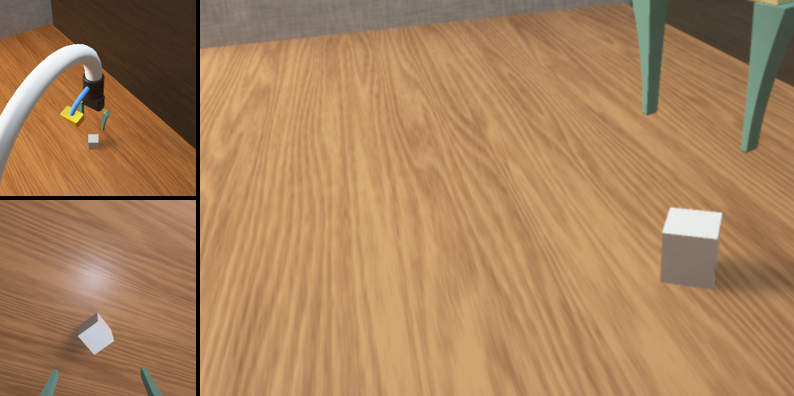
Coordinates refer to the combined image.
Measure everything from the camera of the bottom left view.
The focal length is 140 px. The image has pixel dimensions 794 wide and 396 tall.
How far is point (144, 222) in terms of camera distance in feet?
0.64

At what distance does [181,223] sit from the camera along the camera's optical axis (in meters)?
0.20

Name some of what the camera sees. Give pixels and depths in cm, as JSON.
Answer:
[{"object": "block", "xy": [95, 334], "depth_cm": 18.9}]

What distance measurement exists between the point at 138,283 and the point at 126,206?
0.340 feet

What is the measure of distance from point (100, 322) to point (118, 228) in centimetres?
12.9

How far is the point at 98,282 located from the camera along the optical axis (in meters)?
0.21

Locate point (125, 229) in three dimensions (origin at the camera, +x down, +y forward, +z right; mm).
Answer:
(-93, 196, 38)

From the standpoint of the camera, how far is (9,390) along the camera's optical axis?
0.25 metres

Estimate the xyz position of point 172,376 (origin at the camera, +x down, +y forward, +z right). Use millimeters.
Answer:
(137, 251, 130)

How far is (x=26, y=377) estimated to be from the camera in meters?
0.24

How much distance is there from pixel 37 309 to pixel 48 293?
0.03 m

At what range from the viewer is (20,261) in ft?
0.66

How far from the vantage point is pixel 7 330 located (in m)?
0.22

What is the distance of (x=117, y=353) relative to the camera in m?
0.24

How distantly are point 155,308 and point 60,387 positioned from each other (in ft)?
0.68
